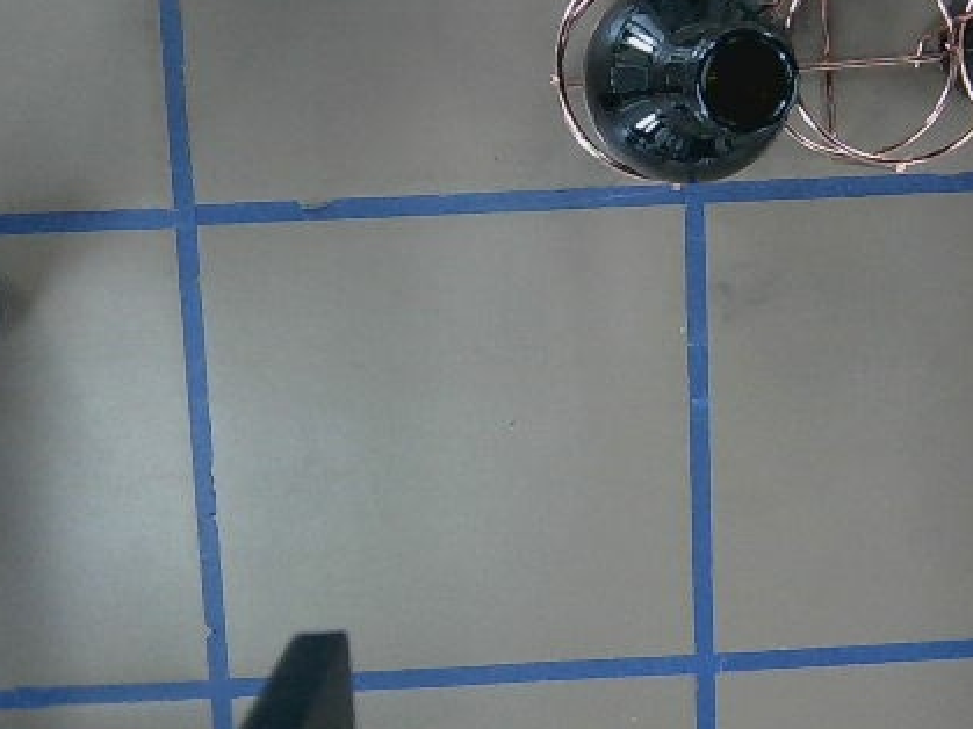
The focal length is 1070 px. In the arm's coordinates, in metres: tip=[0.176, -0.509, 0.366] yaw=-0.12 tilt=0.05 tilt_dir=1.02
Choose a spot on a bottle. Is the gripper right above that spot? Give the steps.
Bottle: at (688, 68)
Spot straight below the gripper: (605, 334)
Offset right in the picture ≈ 0.015 m
Offset up in the picture ≈ 0.100 m
Picture right, in the arm's axes = (cos(yaw), sin(yaw)) = (cos(-0.12), sin(-0.12)) = (0.993, -0.120)
Picture up, in the arm's axes = (-sin(yaw), cos(yaw)) = (0.120, 0.993)
Move = offset right × picture right + offset up × picture up = 0.015 × (0.993, -0.120) + 0.100 × (0.120, 0.993) = (0.027, 0.098) m
Goal = tip + move = (0.176, -0.509) + (0.027, 0.098) = (0.203, -0.411) m
Length of the move = √(0.027² + 0.098²) = 0.102 m
Lined up (within 0.02 m)? 0.102 ≥ 0.02, so no
